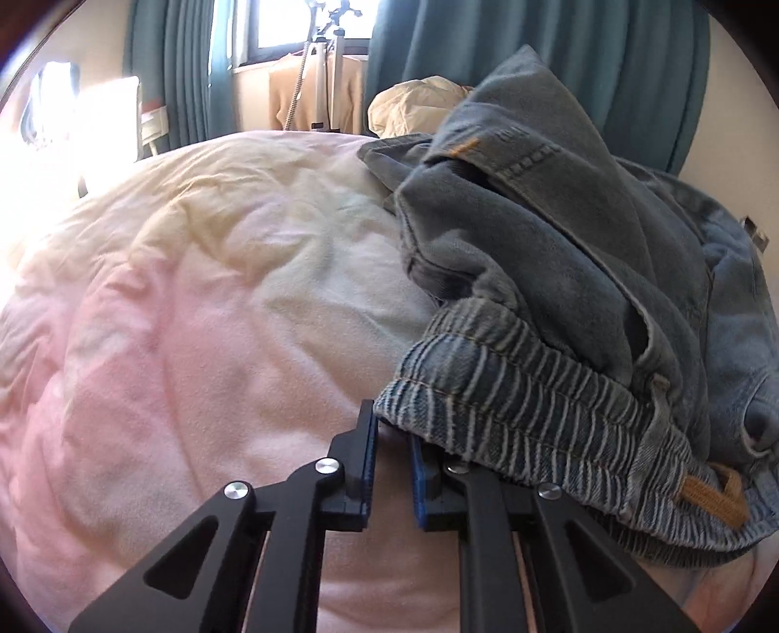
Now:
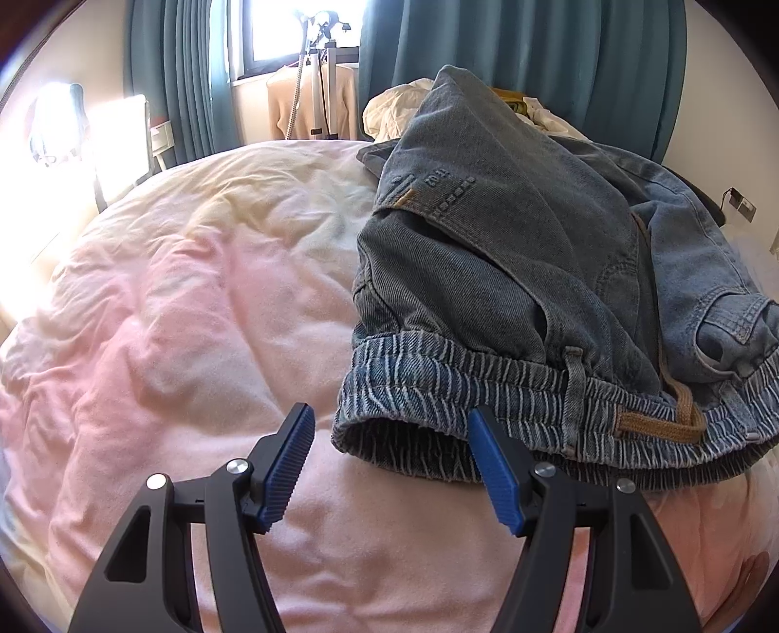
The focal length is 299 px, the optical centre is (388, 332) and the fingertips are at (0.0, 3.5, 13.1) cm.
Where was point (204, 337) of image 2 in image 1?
[120, 447]
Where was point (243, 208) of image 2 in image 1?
[198, 221]
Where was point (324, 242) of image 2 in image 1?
[299, 288]
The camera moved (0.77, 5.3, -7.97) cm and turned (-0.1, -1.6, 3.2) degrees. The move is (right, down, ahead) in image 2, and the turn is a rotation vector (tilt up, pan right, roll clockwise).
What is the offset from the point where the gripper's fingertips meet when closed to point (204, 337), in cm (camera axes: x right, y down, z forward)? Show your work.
In image 1: (120, 447)
Lens distortion: too large to triangulate
Depth by eye ≈ 16.5 cm
Right of the camera ≈ -11.7 cm
Down from the camera ≈ 0.3 cm
From the fingertips = (right, down, depth) − fingertips = (-11.7, 0.3, 16.5) − (0.0, 3.5, 13.1) = (-11.7, -3.2, 3.4) cm
If I closed now, would that point be between the fingertips? no
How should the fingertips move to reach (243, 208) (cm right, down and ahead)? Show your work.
In image 1: (198, 221)
Lens distortion: too large to triangulate
Depth by eye ≈ 26.7 cm
Right of the camera ≈ -15.2 cm
Down from the camera ≈ -13.0 cm
From the fingertips = (right, down, depth) − fingertips = (-15.2, -13.0, 26.7) − (0.0, 3.5, 13.1) = (-15.2, -16.5, 13.6) cm
If I closed now, would that point be between the fingertips? no
